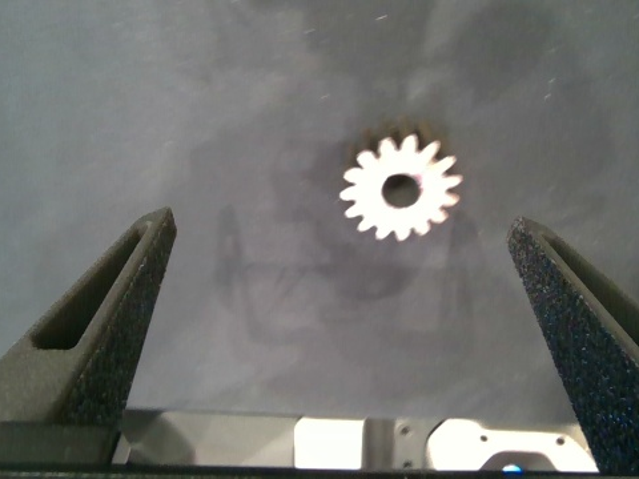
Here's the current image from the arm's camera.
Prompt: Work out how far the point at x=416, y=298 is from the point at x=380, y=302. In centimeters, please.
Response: Approximately 1.8 cm

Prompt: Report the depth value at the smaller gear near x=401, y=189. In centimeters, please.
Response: Approximately 16.3 cm

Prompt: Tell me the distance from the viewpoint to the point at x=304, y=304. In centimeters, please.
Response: Approximately 22.2 cm

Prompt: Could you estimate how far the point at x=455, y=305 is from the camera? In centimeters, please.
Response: Approximately 21.7 cm

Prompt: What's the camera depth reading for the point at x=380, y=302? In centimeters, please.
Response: Approximately 21.9 cm

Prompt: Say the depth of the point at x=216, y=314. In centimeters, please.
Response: Approximately 22.9 cm

